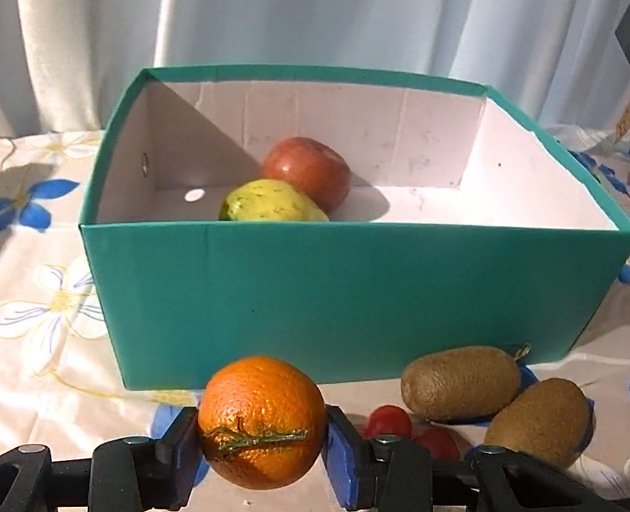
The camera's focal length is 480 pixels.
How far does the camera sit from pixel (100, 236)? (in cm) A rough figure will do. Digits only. 17
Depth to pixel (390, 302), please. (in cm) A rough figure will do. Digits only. 22
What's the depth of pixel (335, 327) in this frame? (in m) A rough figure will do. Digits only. 0.22
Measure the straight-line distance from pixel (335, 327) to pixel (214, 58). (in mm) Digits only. 343
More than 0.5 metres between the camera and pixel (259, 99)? nope
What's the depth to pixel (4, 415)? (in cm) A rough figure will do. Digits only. 21
